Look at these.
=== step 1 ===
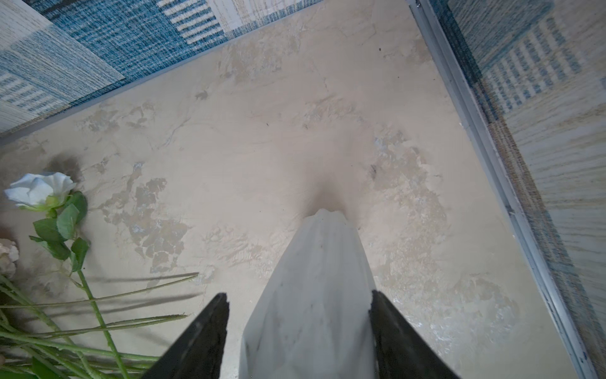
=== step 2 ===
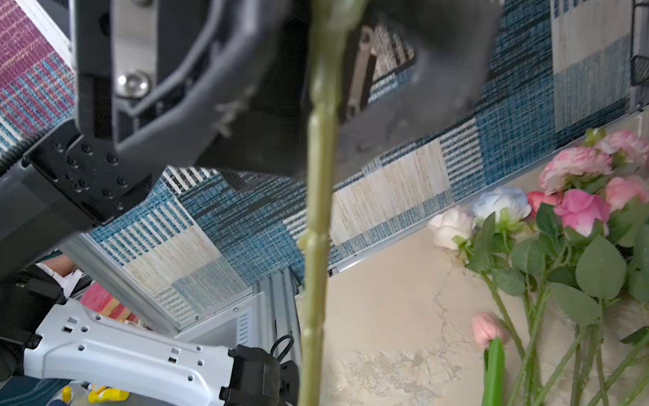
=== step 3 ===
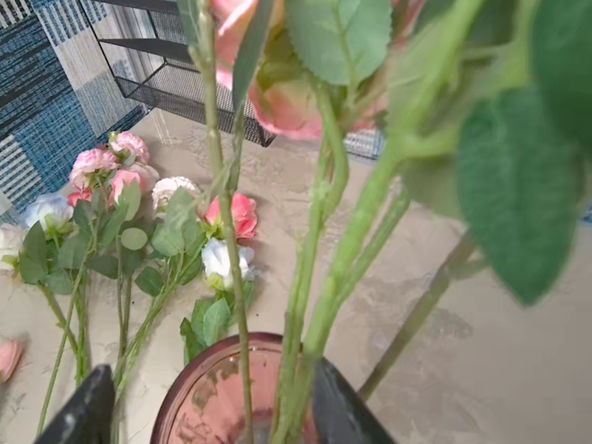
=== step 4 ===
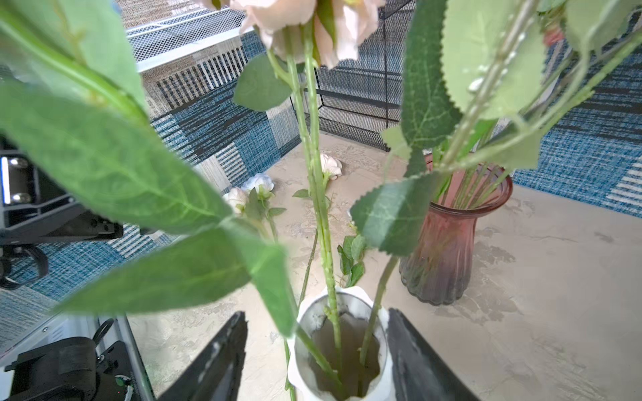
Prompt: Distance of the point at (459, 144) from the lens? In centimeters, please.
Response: 8.1 centimeters

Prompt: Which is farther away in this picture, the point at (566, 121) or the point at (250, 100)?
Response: the point at (566, 121)

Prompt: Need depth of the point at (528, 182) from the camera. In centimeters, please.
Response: 49.7 centimeters

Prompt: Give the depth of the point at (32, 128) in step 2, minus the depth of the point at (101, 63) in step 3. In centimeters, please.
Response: -13.1 centimeters

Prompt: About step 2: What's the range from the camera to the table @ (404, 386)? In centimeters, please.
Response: 43.3 centimeters

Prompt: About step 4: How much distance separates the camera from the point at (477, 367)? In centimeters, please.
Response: 30.1 centimeters

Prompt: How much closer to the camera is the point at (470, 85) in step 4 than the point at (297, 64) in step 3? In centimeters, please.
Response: 4.0 centimeters

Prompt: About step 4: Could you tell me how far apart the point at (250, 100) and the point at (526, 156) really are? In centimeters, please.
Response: 14.4 centimeters

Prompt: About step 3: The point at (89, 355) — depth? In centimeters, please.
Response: 40.1 centimeters

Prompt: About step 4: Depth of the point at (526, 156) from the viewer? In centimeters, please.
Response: 10.0 centimeters

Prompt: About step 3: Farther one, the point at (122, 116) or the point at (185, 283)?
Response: the point at (122, 116)

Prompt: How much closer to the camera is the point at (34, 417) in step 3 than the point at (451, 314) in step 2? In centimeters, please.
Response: 12.3 centimeters

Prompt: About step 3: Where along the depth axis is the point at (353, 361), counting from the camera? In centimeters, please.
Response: 40.5 centimeters

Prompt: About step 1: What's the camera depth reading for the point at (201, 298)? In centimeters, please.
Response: 32.9 centimeters

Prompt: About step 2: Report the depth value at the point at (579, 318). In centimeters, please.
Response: 37.2 centimeters

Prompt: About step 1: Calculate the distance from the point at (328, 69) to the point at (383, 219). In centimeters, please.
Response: 24.0 centimeters

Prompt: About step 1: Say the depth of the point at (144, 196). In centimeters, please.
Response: 36.4 centimeters

